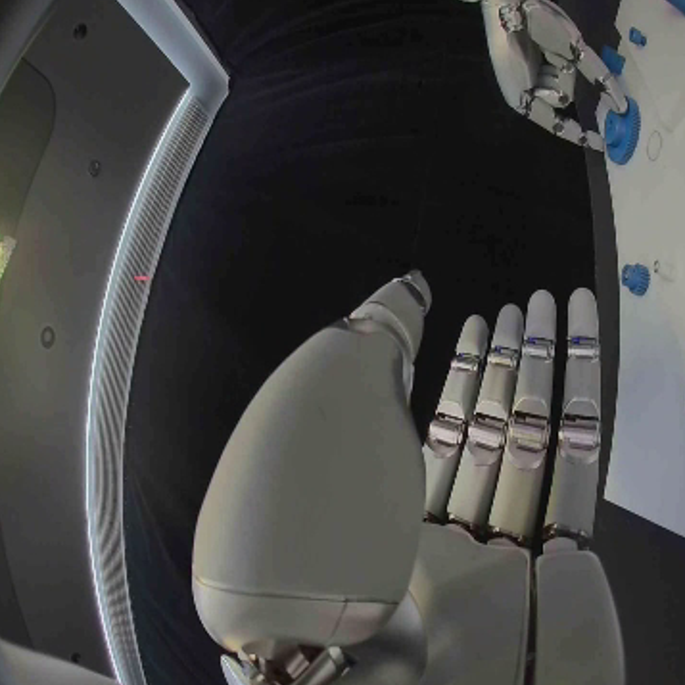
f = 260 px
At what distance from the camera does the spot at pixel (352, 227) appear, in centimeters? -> The depth of the spot at pixel (352, 227) is 67.8 centimeters.
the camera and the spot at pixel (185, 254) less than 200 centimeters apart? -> Yes
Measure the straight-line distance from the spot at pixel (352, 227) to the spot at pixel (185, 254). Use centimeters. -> Between the spot at pixel (352, 227) and the spot at pixel (185, 254), the distance is 73.3 centimeters.
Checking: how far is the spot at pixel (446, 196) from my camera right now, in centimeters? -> The distance from the camera to the spot at pixel (446, 196) is 59.4 centimeters.
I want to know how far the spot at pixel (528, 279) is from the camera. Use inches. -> The distance between the lens and the spot at pixel (528, 279) is 19.3 inches.
